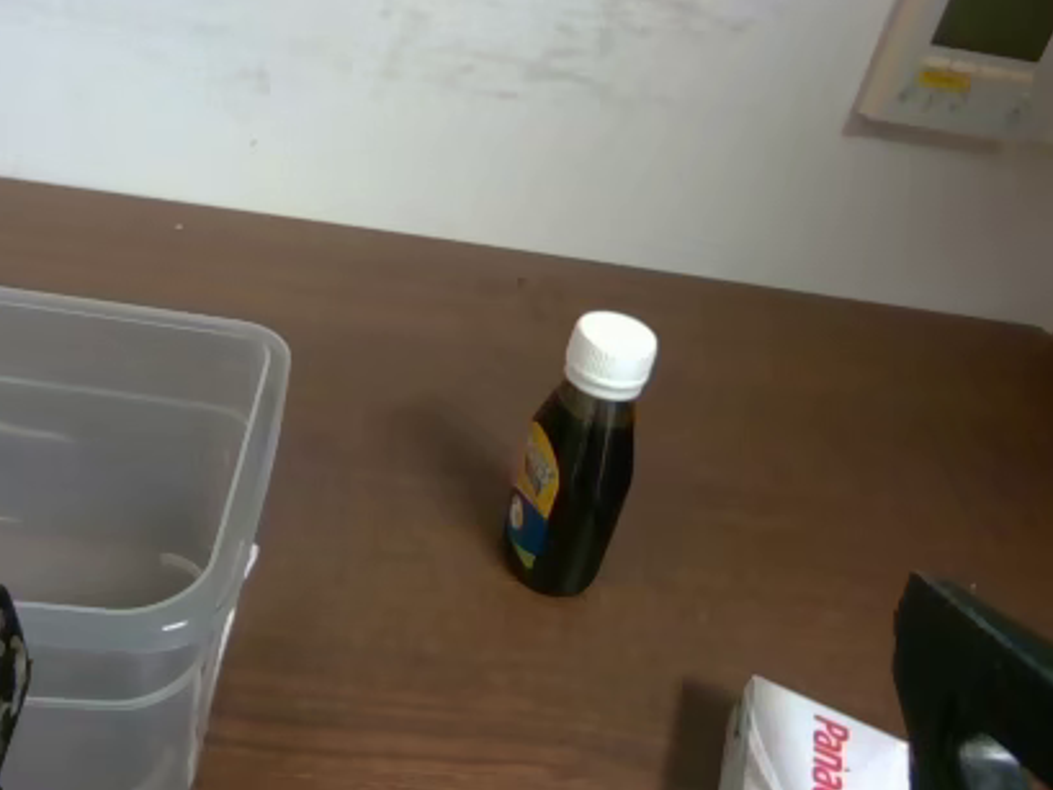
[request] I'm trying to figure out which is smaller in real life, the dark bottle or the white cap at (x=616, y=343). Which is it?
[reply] white cap
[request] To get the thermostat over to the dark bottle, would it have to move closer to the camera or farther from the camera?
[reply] closer
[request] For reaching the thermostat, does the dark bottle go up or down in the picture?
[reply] up
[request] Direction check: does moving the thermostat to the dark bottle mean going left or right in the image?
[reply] left
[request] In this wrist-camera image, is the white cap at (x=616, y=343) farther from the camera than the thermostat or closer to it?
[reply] closer
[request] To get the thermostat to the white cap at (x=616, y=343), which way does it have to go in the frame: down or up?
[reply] down
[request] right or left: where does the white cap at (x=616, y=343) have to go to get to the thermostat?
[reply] right
